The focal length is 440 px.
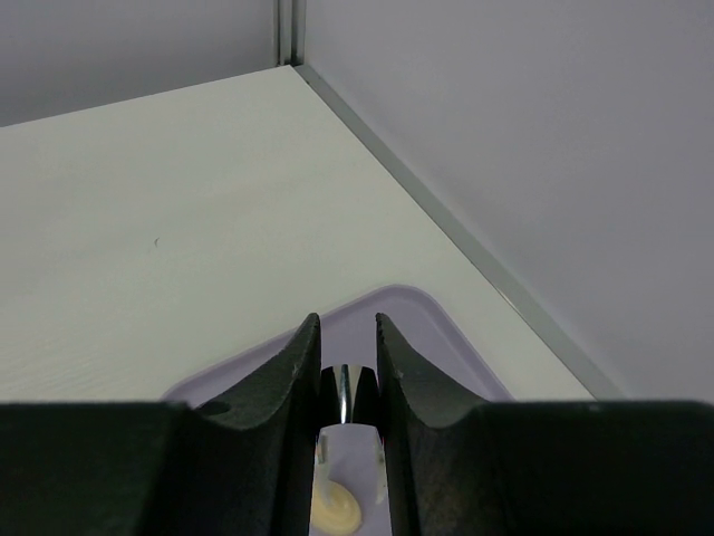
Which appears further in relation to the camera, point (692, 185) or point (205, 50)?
point (205, 50)

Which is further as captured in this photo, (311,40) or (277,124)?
(311,40)

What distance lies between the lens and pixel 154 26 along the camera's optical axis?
466 mm

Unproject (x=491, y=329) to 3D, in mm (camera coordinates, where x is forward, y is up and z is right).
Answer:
(346, -48, 108)

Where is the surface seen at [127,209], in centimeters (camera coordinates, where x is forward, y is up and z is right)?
(36.7, 5.1, -19.3)

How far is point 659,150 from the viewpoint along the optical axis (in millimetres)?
256

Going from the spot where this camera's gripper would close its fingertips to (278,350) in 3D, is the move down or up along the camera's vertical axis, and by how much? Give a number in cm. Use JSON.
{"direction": "down", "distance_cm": 3.7}

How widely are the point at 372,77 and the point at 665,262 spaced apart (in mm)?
327

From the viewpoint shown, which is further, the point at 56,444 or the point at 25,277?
the point at 25,277

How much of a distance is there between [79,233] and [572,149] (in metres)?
0.38

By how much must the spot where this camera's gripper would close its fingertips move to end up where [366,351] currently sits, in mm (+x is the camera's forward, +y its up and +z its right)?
(168, -39, 10)

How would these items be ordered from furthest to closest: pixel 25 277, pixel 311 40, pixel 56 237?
pixel 311 40 > pixel 56 237 > pixel 25 277

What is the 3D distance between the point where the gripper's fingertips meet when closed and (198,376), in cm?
18.2

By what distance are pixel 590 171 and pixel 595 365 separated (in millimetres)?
162

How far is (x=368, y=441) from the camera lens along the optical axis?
118 mm

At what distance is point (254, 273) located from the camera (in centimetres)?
34.7

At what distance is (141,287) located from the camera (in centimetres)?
32.6

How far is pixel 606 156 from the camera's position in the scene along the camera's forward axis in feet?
0.94

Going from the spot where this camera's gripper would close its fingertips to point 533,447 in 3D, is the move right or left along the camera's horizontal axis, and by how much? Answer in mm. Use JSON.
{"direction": "right", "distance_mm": 16}

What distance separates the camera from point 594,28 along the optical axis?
10.27 inches

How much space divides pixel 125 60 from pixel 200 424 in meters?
0.55

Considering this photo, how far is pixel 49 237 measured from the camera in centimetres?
34.0

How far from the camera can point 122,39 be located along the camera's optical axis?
45.8 centimetres

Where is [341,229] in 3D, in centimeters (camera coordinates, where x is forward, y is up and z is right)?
(38.6, 3.5, -1.2)

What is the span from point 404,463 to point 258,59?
1.905ft

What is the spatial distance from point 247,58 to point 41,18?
214 millimetres

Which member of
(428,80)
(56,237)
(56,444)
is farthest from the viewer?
(428,80)
